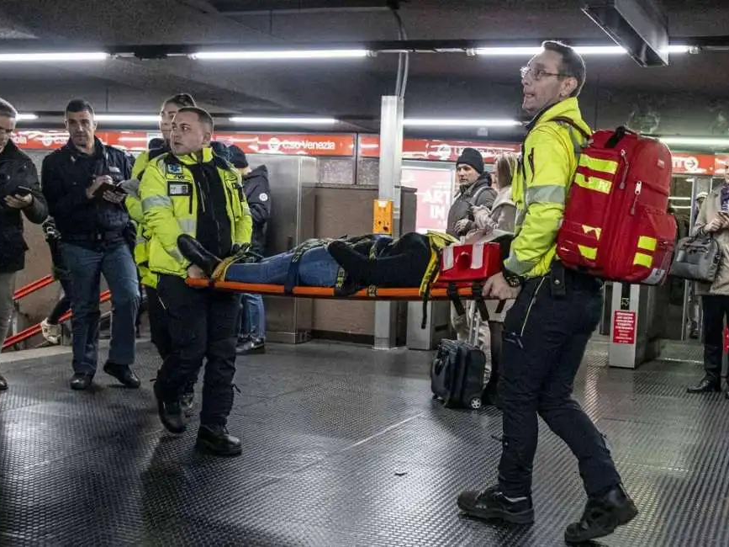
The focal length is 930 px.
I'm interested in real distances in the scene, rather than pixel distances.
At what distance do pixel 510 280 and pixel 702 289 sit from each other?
4035 millimetres

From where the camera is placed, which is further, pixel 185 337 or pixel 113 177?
pixel 113 177

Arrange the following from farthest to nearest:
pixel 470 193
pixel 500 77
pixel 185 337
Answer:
1. pixel 500 77
2. pixel 470 193
3. pixel 185 337

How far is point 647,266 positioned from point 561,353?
478 millimetres

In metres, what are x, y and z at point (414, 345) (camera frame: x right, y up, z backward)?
(0.49, -0.71, -9.26)

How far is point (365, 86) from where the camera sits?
1515cm

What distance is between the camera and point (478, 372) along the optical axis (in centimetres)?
612

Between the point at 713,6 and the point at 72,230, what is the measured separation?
7313mm

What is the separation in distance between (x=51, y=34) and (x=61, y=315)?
3114 millimetres

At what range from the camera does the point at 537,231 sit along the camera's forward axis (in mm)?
3398

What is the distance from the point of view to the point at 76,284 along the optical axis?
247 inches

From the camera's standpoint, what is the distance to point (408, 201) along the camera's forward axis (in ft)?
31.8

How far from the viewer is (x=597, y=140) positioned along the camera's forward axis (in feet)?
11.3

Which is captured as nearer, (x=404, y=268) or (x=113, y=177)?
(x=404, y=268)

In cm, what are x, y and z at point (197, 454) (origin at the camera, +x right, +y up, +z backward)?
(-84, -91, -467)

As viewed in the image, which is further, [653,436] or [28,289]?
[28,289]

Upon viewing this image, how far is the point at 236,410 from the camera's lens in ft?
19.1

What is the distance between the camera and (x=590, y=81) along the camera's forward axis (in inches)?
564

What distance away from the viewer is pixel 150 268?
456cm

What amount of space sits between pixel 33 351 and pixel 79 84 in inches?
379

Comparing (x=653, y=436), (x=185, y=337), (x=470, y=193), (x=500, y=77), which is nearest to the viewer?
(x=185, y=337)

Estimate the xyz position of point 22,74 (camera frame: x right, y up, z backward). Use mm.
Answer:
(-5890, 3423, -15953)

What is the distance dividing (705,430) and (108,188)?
4015 millimetres
